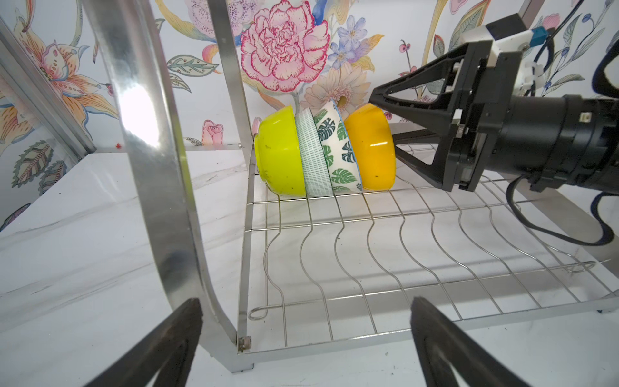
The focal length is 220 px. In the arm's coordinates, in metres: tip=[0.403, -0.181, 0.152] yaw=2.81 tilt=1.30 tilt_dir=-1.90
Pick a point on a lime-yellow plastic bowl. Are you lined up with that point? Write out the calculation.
Lime-yellow plastic bowl: at (276, 143)
Where the gripper would land if it went straight down: (305, 381)
Error right in the image ≈ -0.032 m
Error up in the image ≈ 0.173 m
Image right, in the arm's axes = (cos(yaw), sin(yaw)) = (cos(2.81), sin(2.81)) = (-0.946, 0.326)
Image up, in the arm's axes = (-sin(yaw), cos(yaw)) = (-0.326, -0.946)
Move = error right * image right + error up * image up = -0.032 * (-0.946, 0.326) + 0.173 * (-0.326, -0.946) = (-0.026, -0.174) m
New position = tip + move = (0.403, -0.181) + (-0.026, -0.174) = (0.377, -0.355) m
Length of the move = sqrt((-0.026)^2 + (-0.174)^2) = 0.176 m
Lined up (within 0.02 m)? 0.176 >= 0.02, so no
